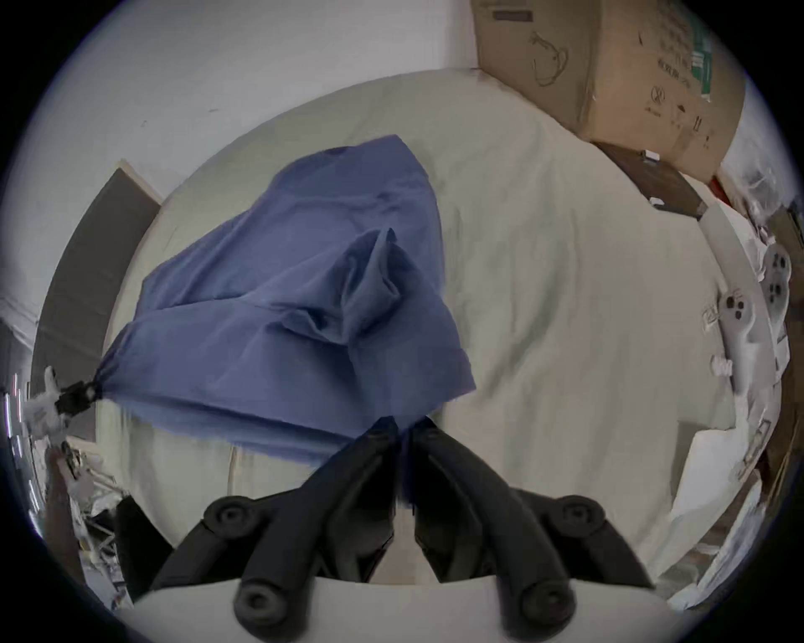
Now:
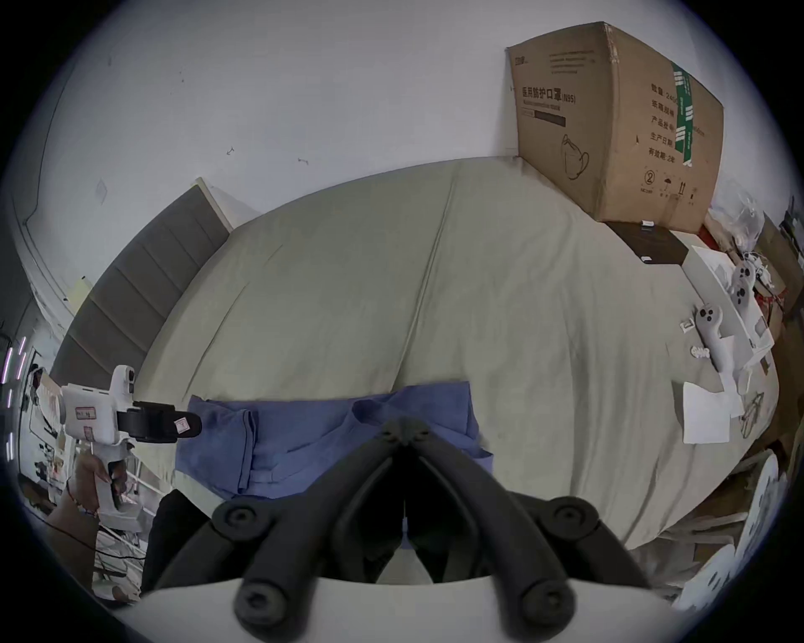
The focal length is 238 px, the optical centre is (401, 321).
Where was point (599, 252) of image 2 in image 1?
[587, 180]
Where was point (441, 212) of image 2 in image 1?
[349, 135]
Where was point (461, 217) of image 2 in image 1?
[372, 136]
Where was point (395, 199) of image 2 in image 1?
[304, 129]
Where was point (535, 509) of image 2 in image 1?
on the gripper
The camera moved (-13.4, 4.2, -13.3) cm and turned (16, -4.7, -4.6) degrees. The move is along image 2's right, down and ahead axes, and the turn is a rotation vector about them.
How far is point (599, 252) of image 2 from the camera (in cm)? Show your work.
Match in image 1: (587, 180)
Lens distortion: too large to triangulate
Depth ≈ 34.4 cm
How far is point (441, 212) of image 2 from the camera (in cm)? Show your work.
Match in image 1: (349, 135)
Lens distortion: too large to triangulate
Depth ≈ 52.7 cm
